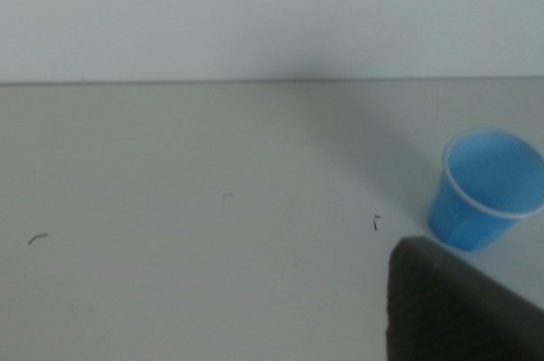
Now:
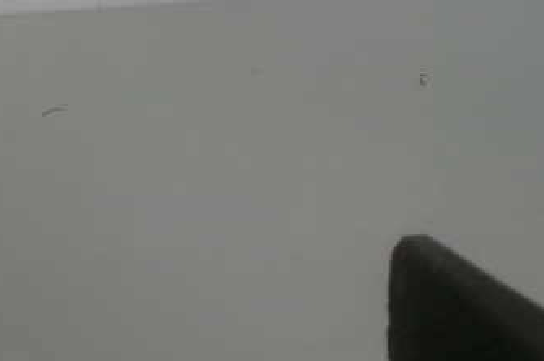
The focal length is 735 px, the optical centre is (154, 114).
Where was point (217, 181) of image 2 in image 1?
[189, 353]
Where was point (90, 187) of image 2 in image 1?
[78, 354]
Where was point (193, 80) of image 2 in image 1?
[173, 201]
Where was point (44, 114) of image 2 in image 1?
[35, 244]
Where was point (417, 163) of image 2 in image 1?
[363, 342]
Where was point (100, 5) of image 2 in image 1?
[86, 77]
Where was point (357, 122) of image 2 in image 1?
[317, 280]
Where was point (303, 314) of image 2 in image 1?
out of view
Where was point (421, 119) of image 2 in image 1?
[374, 279]
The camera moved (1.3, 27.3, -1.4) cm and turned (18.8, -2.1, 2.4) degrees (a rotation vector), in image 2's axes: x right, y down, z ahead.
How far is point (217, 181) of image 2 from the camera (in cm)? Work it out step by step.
Match in image 1: (189, 353)
Lens distortion: small
With the camera's turn undone = (189, 353) rotated by (-18.8, 2.1, -2.4) degrees = (243, 663)
Shift in y = 663 - 181 = 482 px
Pixels from centre = 663 - 114 = 549 px
Depth = (focal length × move down - pixels from centre × move ahead) / shift = (735 × 27.3 - 549 × (-1.4)) / 482 = (20065.5 - (-768.6)) / 482 = 20834.1 / 482 = 43.2 cm
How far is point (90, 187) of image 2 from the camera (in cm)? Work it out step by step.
Match in image 1: (78, 354)
Lens distortion: small
With the camera's turn undone = (78, 354) rotated by (-18.8, 2.1, -2.4) degrees = (111, 667)
Shift in y = 667 - 187 = 480 px
Pixels from centre = 667 - 114 = 553 px
Depth = (focal length × move down - pixels from centre × move ahead) / shift = (735 × 27.3 - 553 × (-1.4)) / 480 = (20065.5 - (-774.2)) / 480 = 20839.7 / 480 = 43.4 cm
